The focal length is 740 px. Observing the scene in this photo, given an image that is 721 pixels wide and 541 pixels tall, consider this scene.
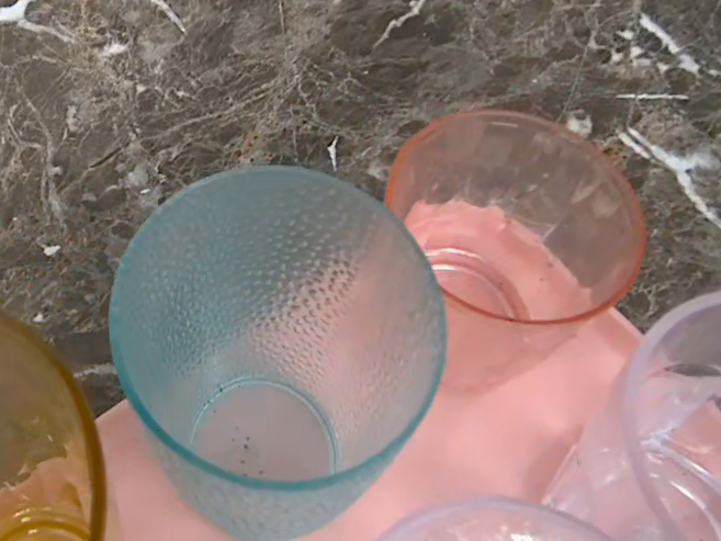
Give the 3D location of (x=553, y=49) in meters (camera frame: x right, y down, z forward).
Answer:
(0.089, -0.103, 0.395)

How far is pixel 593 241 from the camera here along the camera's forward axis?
0.270 m

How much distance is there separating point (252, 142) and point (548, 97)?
14.0 cm

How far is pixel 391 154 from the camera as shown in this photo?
354mm

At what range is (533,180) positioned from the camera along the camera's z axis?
28.1 centimetres

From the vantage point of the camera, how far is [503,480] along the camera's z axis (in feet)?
0.953

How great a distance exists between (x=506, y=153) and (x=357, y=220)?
0.096 metres

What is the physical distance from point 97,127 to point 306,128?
0.333ft

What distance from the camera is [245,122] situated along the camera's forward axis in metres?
0.351

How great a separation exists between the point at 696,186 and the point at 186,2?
25.1cm

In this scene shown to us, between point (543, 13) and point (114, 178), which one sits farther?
point (543, 13)

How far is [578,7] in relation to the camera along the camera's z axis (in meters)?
0.410

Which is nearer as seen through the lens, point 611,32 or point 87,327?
point 87,327

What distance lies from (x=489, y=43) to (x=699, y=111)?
94mm

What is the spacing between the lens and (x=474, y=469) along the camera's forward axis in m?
0.290

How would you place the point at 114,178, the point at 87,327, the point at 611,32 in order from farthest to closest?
the point at 611,32 > the point at 114,178 > the point at 87,327

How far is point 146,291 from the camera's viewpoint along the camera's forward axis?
186 millimetres

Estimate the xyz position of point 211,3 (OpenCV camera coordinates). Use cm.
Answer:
(-8.0, -13.5, 38.5)

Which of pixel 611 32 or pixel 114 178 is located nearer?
pixel 114 178

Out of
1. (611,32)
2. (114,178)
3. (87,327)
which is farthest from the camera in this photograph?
(611,32)

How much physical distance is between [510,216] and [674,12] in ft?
0.584

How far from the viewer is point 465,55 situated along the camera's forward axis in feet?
1.270

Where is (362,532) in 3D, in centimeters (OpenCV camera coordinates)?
(-0.3, 8.3, 27.2)
